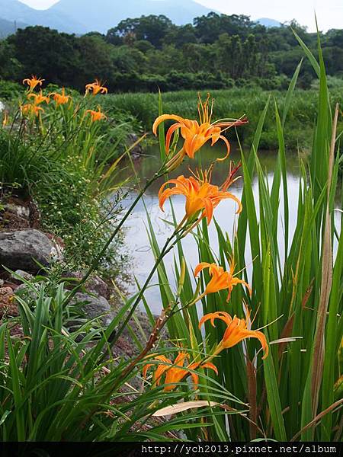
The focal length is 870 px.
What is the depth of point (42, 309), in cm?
125.9
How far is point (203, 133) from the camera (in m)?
1.15
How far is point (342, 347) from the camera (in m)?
1.34
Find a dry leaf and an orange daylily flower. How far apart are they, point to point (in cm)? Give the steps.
Dry leaf: at (183, 407), depth ≈ 121.9 cm
Orange daylily flower: at (197, 130), depth ≈ 115.5 cm
Gap across the image ≈ 38.3 cm
Depth gap = 121.9 - 115.5 = 6.4 cm
Distance = √(gap across the image² + depth gap²) = √(38.3² + 6.4²) = 38.8 cm
